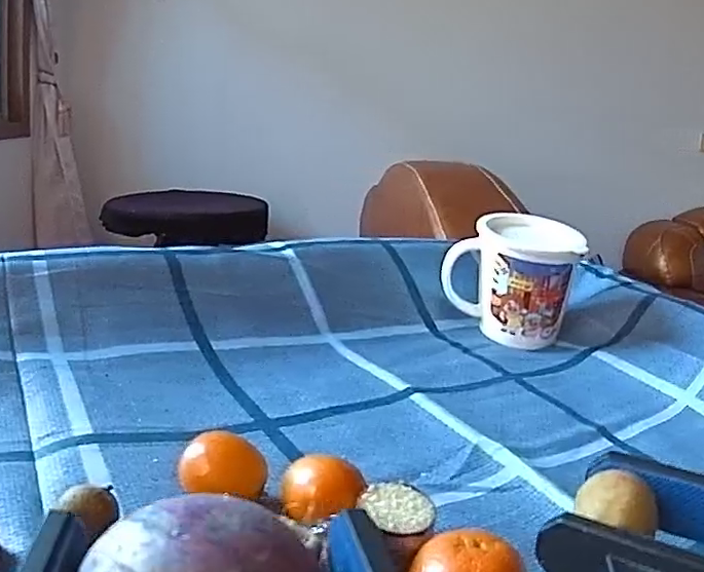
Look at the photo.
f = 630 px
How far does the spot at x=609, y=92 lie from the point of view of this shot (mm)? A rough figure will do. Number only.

2514

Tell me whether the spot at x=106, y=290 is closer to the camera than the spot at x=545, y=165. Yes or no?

Yes

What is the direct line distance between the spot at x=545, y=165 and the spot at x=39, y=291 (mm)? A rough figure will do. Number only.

2474

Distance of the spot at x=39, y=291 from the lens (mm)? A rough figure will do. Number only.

412

